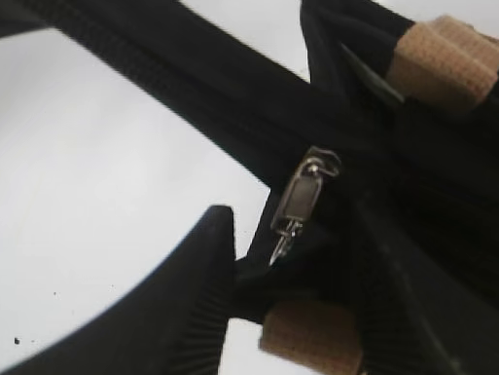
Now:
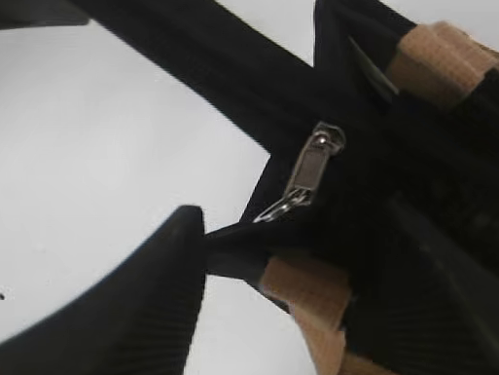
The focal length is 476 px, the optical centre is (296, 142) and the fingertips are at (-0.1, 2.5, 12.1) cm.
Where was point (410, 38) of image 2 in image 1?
[408, 39]
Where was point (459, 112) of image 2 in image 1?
[474, 118]
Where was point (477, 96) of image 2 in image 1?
[493, 100]
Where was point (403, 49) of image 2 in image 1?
[401, 52]
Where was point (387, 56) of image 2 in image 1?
[385, 61]
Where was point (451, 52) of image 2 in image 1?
[457, 50]
